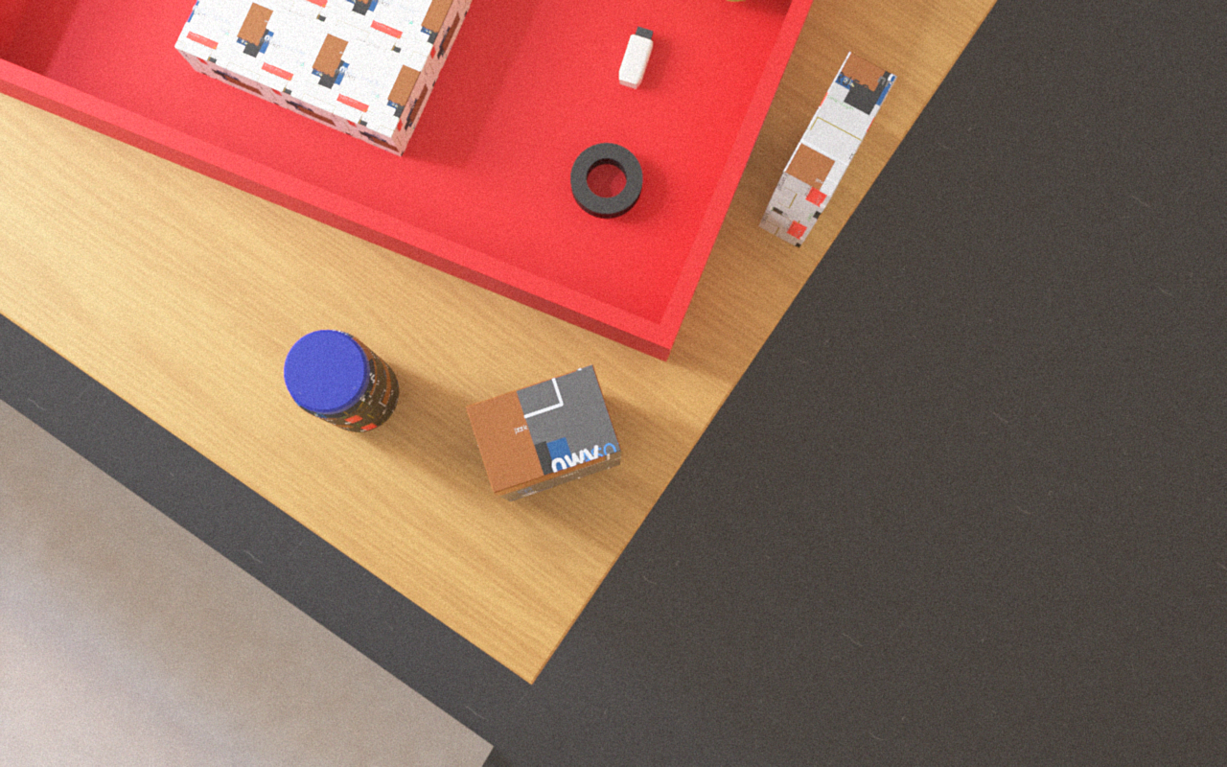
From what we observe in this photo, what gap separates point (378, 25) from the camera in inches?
44.21

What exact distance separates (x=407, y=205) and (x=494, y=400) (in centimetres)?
24.9

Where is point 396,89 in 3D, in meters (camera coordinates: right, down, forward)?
(-0.166, -0.224, 1.117)

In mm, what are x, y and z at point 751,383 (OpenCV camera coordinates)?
(186, -1, 1978)

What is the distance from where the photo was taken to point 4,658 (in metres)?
1.007

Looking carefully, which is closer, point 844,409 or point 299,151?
point 299,151

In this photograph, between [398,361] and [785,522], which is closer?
[398,361]

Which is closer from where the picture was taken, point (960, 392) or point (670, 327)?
point (670, 327)

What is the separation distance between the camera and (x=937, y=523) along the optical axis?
6.420 feet

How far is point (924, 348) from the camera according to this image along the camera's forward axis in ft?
6.509

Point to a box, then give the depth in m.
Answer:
[545, 434], 0.985 m

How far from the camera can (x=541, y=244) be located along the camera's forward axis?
116.2cm

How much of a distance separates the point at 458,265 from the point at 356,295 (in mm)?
112

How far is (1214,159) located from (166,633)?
4.936 ft

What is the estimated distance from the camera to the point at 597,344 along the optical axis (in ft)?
3.794

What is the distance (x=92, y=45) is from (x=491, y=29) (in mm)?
322

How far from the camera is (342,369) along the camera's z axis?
3.308 feet

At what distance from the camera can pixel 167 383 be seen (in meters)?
1.152
